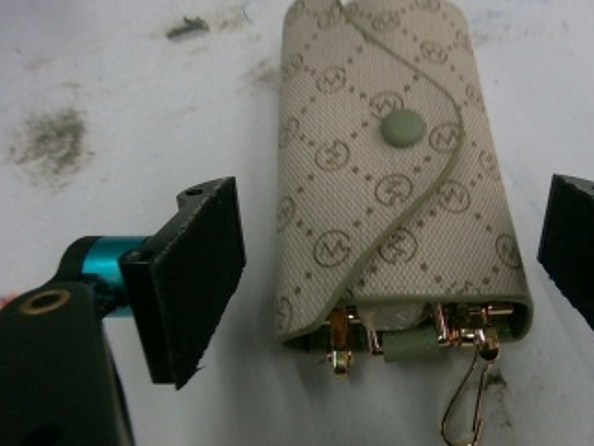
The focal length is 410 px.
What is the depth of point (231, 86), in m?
0.147
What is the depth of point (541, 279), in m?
0.111
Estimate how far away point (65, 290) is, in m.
0.065
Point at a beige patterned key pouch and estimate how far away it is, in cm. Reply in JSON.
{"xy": [401, 283], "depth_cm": 8.3}
